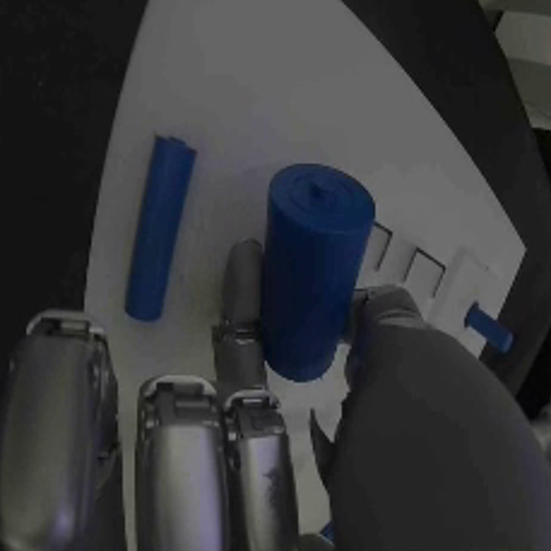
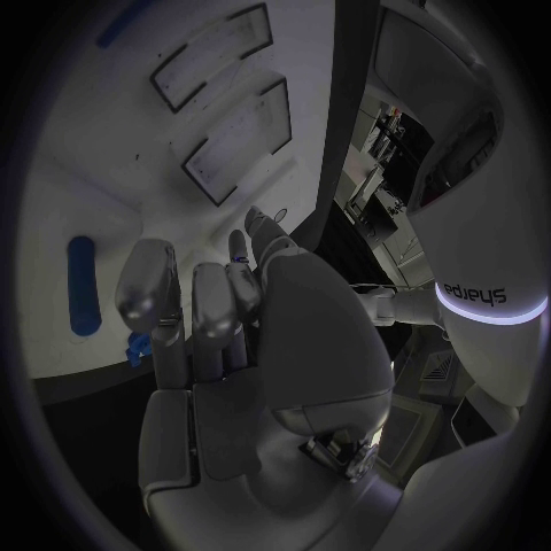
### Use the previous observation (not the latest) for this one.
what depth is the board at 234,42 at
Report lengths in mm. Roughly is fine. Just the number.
112

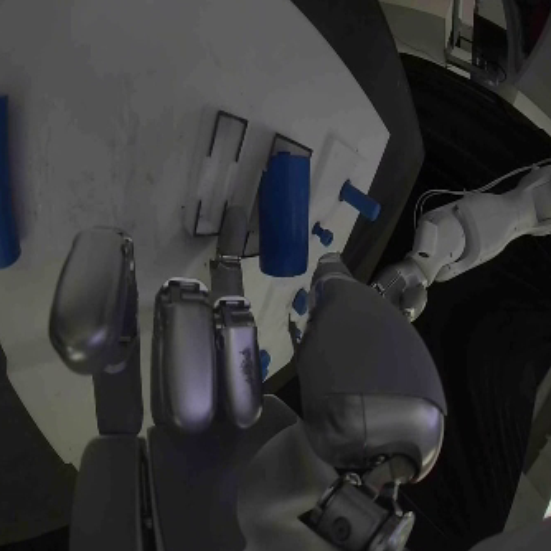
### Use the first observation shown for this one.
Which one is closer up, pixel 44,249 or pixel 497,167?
pixel 44,249

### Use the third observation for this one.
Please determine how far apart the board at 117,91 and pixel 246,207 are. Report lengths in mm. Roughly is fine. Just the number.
87

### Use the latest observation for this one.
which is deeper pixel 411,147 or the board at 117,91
pixel 411,147

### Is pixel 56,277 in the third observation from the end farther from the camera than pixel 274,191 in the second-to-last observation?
no

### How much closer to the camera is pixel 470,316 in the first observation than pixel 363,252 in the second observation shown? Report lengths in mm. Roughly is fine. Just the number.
941

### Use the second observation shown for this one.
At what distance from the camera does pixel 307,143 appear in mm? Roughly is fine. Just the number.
137

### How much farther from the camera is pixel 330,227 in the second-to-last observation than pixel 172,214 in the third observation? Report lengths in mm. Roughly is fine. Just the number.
1151

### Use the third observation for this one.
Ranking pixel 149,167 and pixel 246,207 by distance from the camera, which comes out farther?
pixel 246,207

